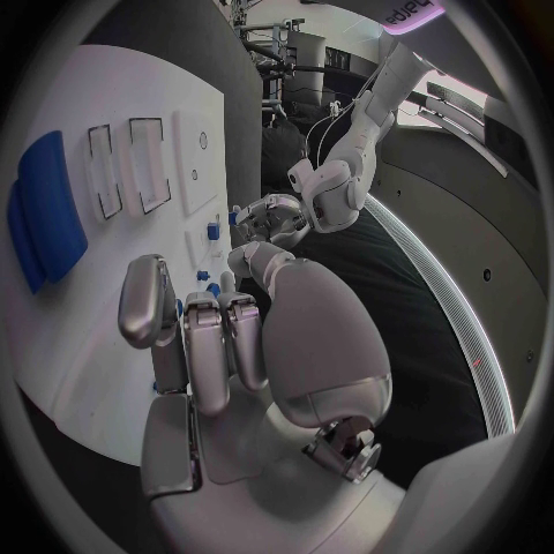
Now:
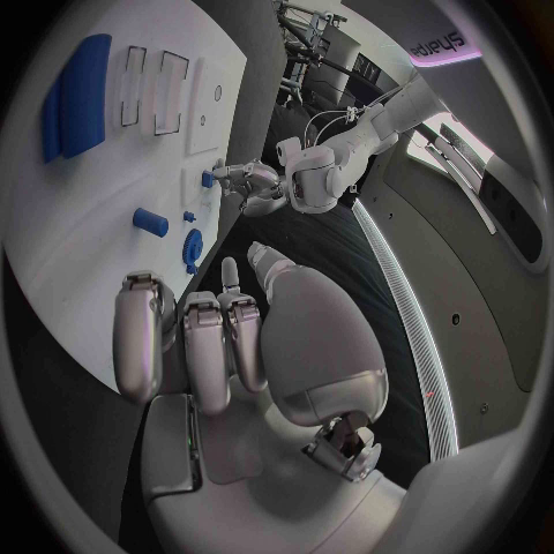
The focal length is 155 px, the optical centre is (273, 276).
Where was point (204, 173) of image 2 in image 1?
[209, 226]
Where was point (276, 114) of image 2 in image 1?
[265, 138]
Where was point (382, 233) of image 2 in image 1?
[394, 214]
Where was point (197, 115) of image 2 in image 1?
[187, 172]
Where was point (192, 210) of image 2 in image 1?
[204, 268]
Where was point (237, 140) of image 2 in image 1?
[234, 178]
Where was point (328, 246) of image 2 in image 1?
[345, 247]
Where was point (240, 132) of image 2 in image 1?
[235, 169]
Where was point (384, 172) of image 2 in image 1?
[381, 152]
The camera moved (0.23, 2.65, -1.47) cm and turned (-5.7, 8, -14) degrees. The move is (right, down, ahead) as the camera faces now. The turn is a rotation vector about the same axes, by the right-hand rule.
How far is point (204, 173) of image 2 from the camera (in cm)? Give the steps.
In image 1: (209, 226)
Lens distortion: too large to triangulate
Depth ≈ 23.5 cm
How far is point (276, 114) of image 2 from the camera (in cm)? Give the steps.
In image 1: (265, 138)
Lens distortion: too large to triangulate
Depth ≈ 103.4 cm
